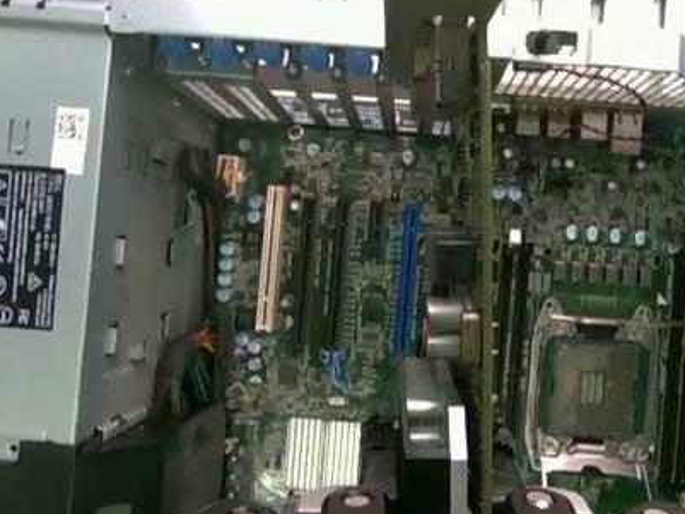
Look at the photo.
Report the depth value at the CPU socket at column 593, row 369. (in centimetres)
39.2 centimetres.
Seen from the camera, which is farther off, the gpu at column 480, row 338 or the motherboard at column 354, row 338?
The motherboard.
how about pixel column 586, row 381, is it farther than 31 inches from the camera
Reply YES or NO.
NO.
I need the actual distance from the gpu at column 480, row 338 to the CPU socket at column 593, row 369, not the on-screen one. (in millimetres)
300 millimetres.
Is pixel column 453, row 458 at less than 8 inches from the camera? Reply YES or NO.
YES.
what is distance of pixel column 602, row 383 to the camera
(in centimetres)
39.2 centimetres.
